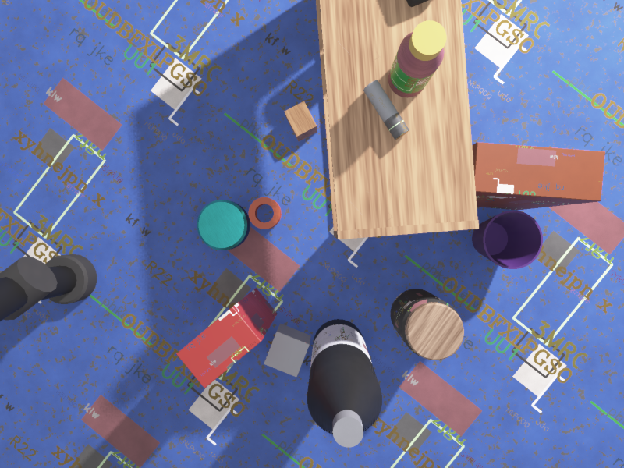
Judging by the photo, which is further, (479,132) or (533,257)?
(479,132)

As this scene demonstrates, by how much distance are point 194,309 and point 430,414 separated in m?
0.449

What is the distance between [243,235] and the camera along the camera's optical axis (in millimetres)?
685

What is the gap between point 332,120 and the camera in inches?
18.12

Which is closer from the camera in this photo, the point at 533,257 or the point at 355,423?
the point at 355,423

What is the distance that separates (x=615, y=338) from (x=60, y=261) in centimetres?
94.7

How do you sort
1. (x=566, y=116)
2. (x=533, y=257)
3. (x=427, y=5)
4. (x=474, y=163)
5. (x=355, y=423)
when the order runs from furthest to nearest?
(x=566, y=116)
(x=533, y=257)
(x=474, y=163)
(x=427, y=5)
(x=355, y=423)

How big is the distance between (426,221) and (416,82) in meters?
0.147

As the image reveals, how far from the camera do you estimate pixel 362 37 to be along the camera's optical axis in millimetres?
458

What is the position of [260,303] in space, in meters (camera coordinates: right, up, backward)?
(-0.084, -0.112, -0.667)

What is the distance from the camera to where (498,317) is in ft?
2.308

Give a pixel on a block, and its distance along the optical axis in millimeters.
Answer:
(288,350), 659 millimeters

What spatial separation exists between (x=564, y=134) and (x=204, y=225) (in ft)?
2.053

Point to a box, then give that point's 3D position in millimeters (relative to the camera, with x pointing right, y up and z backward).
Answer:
(535, 176), at (267, 68, -491)

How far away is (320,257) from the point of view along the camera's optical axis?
2.341ft

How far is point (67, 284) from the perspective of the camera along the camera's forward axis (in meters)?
0.670

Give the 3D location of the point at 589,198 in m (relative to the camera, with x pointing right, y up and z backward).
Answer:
(0.330, 0.042, -0.489)

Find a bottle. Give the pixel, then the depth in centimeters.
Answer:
(417, 59), 37.5 centimeters

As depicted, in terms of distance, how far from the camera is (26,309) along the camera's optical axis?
594mm

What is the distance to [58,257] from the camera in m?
0.696

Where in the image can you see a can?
(223, 225)
